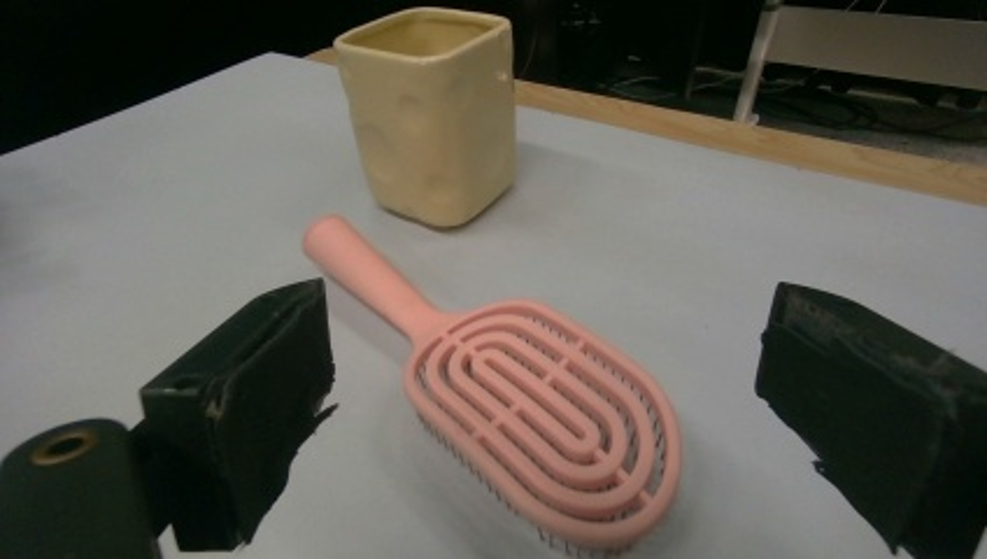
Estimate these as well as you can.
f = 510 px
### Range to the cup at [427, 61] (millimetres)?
About 250 millimetres.

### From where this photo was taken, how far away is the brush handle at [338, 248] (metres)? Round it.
About 0.27 metres.

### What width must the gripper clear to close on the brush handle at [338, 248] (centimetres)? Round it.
About 2 centimetres.

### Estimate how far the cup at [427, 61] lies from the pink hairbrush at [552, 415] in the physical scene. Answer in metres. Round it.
About 0.18 metres.

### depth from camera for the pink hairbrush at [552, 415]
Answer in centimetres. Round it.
About 19 centimetres.

